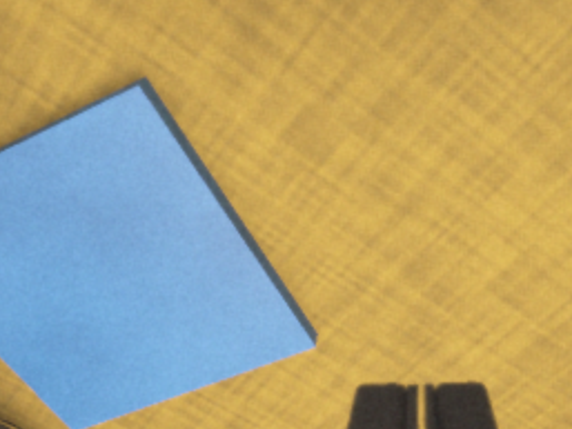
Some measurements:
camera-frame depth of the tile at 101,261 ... 211 mm
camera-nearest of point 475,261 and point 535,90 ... Point 535,90
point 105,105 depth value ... 187 mm
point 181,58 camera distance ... 184 mm
